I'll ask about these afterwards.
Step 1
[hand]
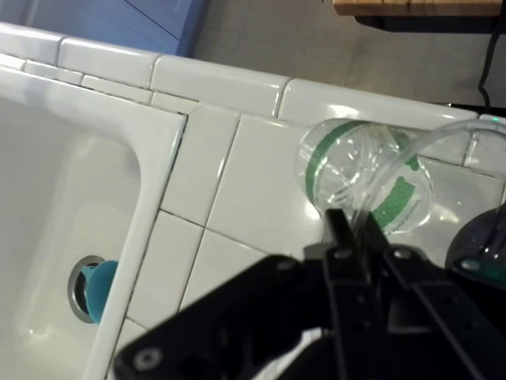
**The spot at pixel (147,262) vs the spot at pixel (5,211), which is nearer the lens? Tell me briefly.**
The spot at pixel (147,262) is closest.

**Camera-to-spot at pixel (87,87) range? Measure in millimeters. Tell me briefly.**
Looks like 484 mm.

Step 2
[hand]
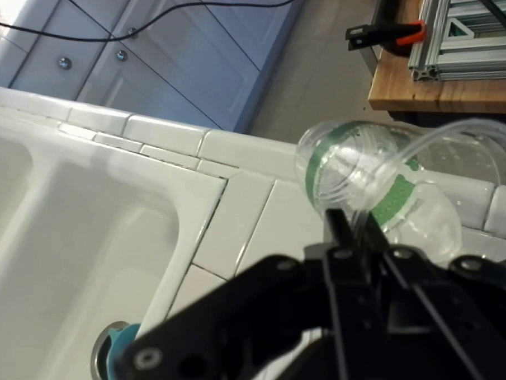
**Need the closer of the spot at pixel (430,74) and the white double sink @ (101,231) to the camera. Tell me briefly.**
The spot at pixel (430,74), I think.

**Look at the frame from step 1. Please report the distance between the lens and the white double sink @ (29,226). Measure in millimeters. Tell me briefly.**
Depth: 725 mm.

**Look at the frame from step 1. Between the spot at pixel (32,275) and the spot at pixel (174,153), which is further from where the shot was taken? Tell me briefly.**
the spot at pixel (32,275)

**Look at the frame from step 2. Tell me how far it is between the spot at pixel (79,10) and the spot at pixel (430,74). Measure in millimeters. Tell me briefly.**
My estimate is 901 mm.

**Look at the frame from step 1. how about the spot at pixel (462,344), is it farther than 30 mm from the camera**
Yes.

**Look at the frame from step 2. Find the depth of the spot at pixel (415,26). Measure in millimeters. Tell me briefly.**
The depth is 561 mm.

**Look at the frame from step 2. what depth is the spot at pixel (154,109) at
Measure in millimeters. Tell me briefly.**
The camera is 1328 mm from the spot at pixel (154,109).

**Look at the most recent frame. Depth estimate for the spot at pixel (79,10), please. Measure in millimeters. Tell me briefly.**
Maybe 1067 mm.

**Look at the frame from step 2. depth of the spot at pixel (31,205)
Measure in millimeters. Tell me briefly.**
About 679 mm.

